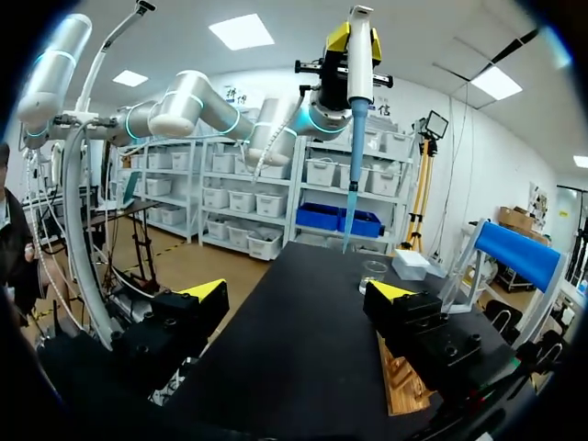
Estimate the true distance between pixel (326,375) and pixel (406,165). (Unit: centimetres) 219.3
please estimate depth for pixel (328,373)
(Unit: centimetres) 23.2
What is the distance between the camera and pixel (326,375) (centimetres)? 22.9
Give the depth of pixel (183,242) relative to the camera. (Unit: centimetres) 231.2
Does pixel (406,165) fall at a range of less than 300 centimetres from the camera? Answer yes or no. Yes
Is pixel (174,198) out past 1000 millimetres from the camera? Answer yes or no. Yes
